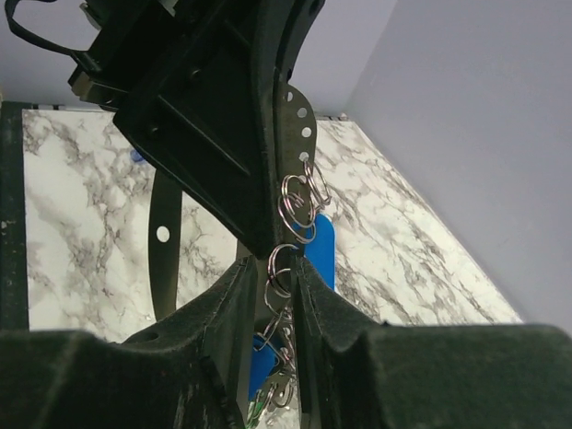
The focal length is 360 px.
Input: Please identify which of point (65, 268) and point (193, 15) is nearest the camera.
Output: Point (193, 15) is closer.
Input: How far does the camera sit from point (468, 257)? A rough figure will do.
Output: It's roughly 70 cm from the lens.
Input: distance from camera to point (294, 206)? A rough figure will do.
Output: Close to 16 cm.
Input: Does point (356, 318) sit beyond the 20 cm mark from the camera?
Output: no
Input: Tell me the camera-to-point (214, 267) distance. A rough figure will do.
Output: Approximately 49 cm.
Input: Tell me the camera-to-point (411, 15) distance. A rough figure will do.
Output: I'd estimate 77 cm.
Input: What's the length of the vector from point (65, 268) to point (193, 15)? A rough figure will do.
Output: Roughly 39 cm in a straight line.
